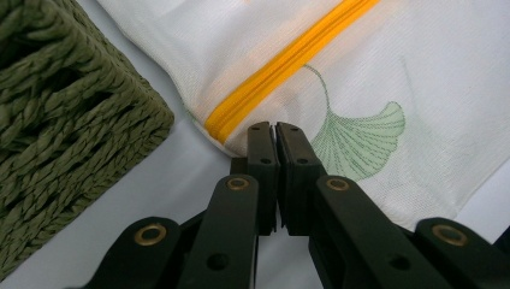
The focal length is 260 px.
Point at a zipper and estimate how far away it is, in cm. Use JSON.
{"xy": [289, 59], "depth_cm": 12.5}
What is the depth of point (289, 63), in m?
0.12
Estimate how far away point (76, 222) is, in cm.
11.0
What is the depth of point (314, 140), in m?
0.11
